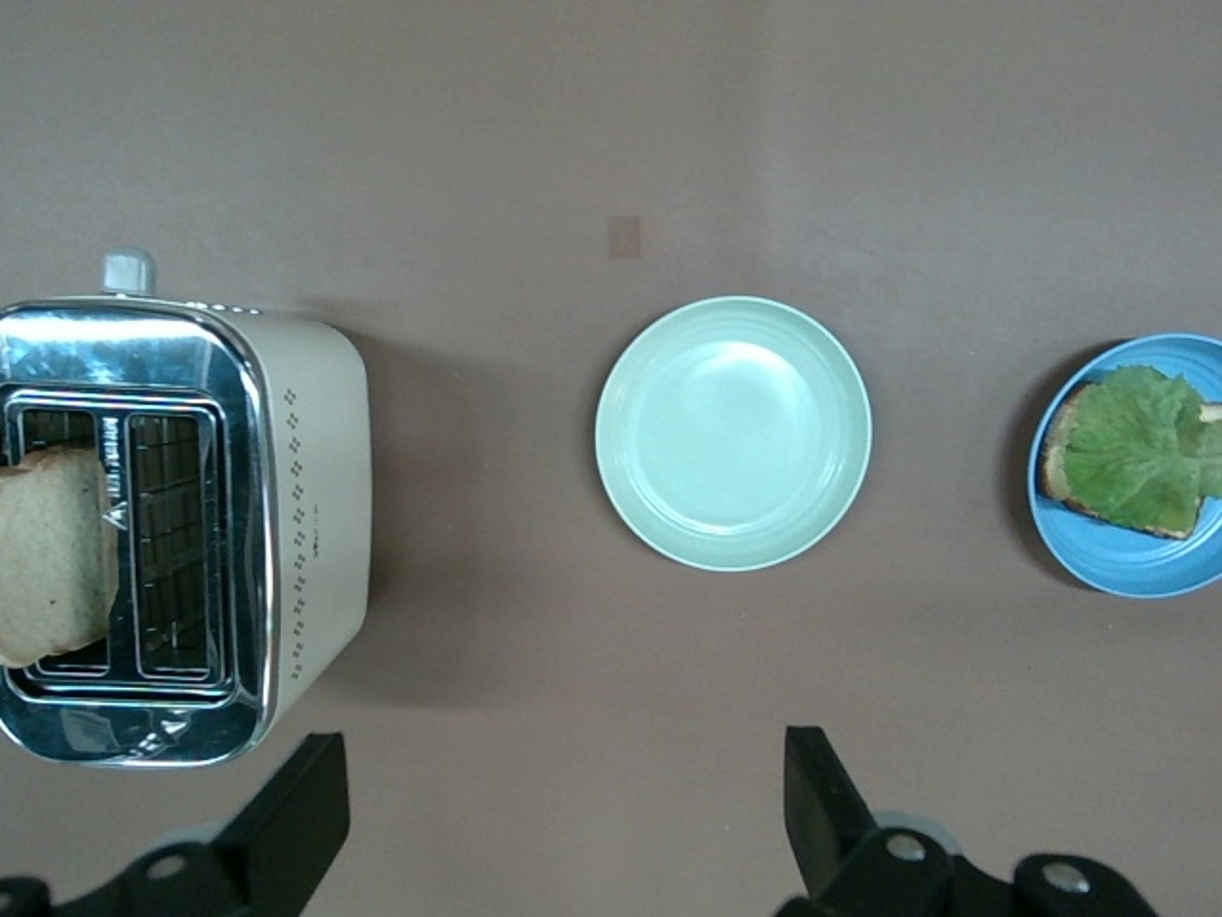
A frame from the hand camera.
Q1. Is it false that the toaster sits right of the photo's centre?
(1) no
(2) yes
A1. 2

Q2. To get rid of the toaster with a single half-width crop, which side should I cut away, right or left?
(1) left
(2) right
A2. 1

